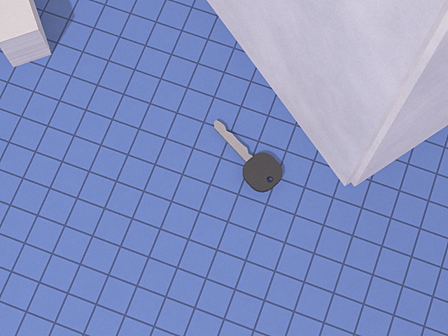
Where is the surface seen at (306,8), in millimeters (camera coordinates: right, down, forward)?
(38, -73, 336)

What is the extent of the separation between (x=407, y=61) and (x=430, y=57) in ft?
0.033

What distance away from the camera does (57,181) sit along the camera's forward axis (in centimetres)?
44.2

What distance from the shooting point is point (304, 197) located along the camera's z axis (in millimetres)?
438

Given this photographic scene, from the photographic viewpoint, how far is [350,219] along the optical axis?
43.4 centimetres

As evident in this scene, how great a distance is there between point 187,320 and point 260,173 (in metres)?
0.096

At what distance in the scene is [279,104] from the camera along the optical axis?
456 mm

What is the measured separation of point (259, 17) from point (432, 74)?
131 mm

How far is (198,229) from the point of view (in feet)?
1.420

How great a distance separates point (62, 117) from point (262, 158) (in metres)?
0.126

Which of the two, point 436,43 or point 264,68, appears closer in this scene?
point 436,43

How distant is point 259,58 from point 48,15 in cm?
14.1

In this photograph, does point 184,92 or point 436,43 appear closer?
point 436,43

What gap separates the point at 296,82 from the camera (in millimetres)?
410

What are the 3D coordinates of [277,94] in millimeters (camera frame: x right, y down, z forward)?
(33, -45, 456)

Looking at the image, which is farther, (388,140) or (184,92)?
(184,92)

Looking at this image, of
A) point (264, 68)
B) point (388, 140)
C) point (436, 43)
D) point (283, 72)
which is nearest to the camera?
point (436, 43)

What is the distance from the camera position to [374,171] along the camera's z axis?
0.434 metres

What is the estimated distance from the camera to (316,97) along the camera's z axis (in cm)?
39.5

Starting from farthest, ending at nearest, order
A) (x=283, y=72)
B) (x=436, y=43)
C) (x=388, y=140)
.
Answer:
(x=283, y=72) > (x=388, y=140) > (x=436, y=43)

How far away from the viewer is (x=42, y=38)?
0.446 m

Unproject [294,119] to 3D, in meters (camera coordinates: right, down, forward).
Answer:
(0.043, -0.030, 0.453)

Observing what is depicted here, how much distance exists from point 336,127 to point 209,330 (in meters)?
0.135
